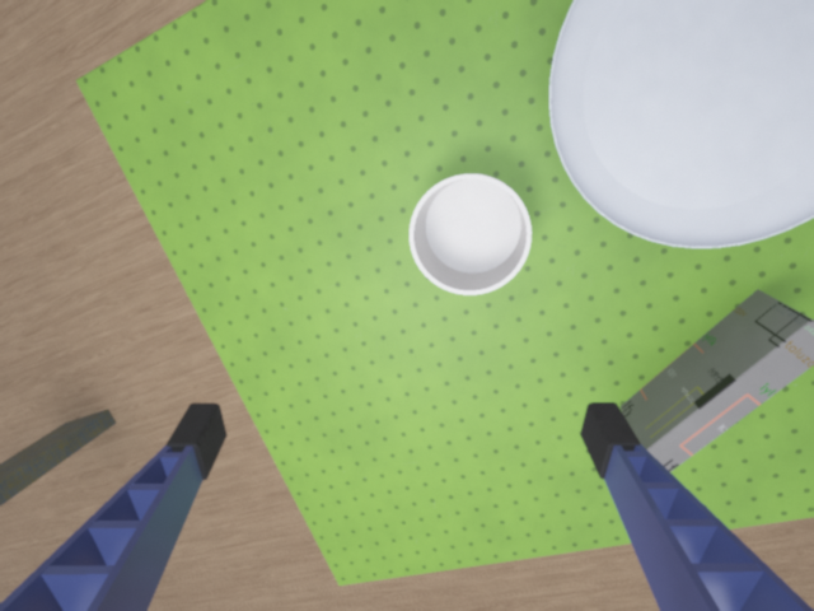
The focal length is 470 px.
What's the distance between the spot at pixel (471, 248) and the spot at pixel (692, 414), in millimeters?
213
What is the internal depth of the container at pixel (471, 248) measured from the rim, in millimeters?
47
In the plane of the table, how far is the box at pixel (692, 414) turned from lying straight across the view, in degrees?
53
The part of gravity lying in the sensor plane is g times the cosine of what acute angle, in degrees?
68
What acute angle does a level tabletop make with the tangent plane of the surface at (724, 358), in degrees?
90
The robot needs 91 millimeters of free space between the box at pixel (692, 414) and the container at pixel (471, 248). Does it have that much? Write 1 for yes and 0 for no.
1
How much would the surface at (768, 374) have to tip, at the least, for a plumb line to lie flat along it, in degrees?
90
